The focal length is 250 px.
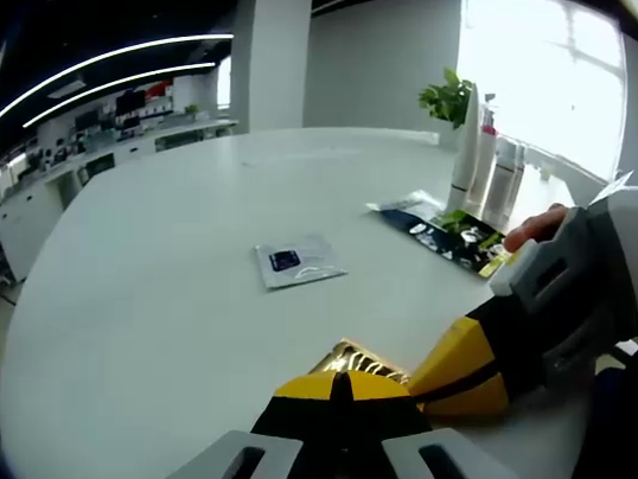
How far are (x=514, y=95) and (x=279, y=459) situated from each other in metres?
2.57

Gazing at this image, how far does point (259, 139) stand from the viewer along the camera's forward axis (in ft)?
2.68

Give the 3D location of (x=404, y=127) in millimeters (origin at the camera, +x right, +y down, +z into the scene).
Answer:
(884, -1202, 2364)

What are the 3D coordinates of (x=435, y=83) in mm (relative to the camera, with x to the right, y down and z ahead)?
(1097, -1556, 1920)

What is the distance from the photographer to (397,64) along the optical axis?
2117 mm

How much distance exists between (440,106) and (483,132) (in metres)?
0.78

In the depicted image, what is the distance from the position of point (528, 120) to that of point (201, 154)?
2406 mm

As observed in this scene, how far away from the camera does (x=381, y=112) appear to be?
8.200ft

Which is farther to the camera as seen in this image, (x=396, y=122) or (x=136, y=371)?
(x=396, y=122)

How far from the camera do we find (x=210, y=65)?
4.38m

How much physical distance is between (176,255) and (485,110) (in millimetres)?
422

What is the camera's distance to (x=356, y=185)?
0.38 meters

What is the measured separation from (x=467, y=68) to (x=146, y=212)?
2636mm

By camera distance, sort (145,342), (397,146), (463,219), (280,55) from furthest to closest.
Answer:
(280,55) > (397,146) > (463,219) > (145,342)

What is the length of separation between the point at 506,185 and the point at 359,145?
555 mm

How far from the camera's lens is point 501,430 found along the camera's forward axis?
0.08 m

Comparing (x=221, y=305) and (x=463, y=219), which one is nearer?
(x=221, y=305)

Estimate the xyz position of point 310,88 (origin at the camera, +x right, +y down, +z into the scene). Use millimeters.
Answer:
(-163, -2165, 3131)

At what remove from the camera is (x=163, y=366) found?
113 mm

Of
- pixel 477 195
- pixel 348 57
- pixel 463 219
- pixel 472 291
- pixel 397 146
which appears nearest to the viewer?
pixel 472 291

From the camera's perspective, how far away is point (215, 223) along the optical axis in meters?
0.27

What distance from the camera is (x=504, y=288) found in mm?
90

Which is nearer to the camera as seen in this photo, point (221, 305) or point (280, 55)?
point (221, 305)
